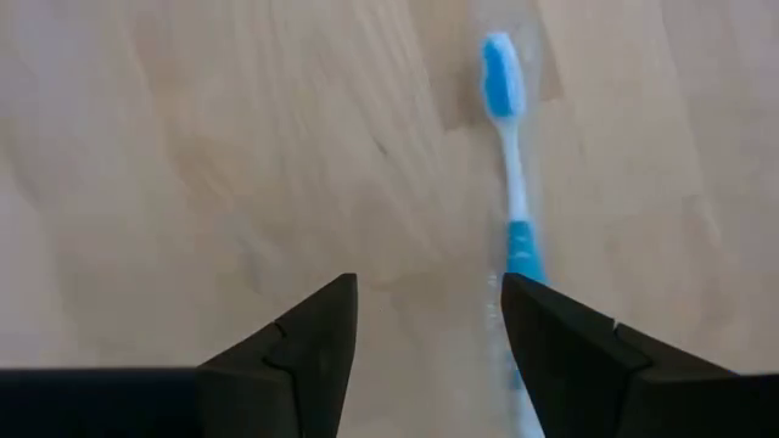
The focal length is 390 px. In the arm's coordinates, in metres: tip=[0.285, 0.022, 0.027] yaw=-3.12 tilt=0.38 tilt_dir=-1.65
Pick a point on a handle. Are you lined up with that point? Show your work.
Handle: pixel (523, 257)
Spot straight below the gripper: (416, 272)
Gap right in the image ≈ 0.040 m
Gap up in the image ≈ 0.005 m
Image right, in the arm's axes = (cos(yaw), sin(yaw)) = (cos(-3.12), sin(-3.12)) = (-1.000, -0.022)
Image up, in the arm's axes = (-sin(yaw), cos(yaw)) = (0.022, -1.000)
Move = gap right × image right + gap up × image up = 0.040 × (-1.000, -0.022) + 0.005 × (0.022, -1.000) = (-0.040, -0.006) m
New position = tip + move = (0.285, 0.022) + (-0.040, -0.006) = (0.245, 0.016) m
Length of the move = √((-0.040)² + (-0.006)²) = 0.040 m
Lined up (within 0.02 m)? 0.040 ≥ 0.02, so no
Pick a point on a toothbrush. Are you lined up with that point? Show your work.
Toothbrush: pixel (502, 80)
Spot straight below the gripper: (416, 272)
Gap right in the image ≈ 0.031 m
Gap up in the image ≈ 0.069 m
Image right, in the arm's axes = (cos(yaw), sin(yaw)) = (cos(-3.12), sin(-3.12)) = (-1.000, -0.022)
Image up, in the arm's axes = (-sin(yaw), cos(yaw)) = (0.022, -1.000)
Move = gap right × image right + gap up × image up = 0.031 × (-1.000, -0.022) + 0.069 × (0.022, -1.000) = (-0.029, -0.070) m
New position = tip + move = (0.285, 0.022) + (-0.029, -0.070) = (0.256, -0.048) m
Length of the move = √((-0.029)² + (-0.070)²) = 0.076 m
Lined up (within 0.02 m)? 0.076 ≥ 0.02, so no
